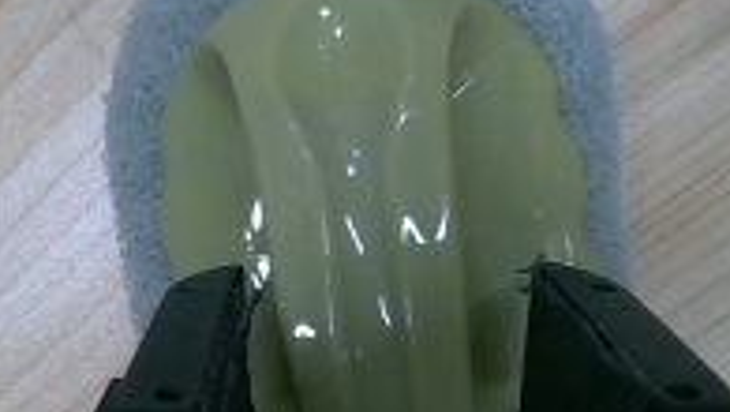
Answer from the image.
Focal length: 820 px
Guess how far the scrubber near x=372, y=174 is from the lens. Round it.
It's 0.10 m away.
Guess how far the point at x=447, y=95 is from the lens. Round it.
It's 0.10 m away.
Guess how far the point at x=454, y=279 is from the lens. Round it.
It's 0.10 m away.
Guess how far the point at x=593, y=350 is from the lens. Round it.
It's 0.08 m away.
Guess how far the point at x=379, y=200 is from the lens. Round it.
It's 0.10 m away.
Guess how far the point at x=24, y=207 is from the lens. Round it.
It's 0.14 m away.
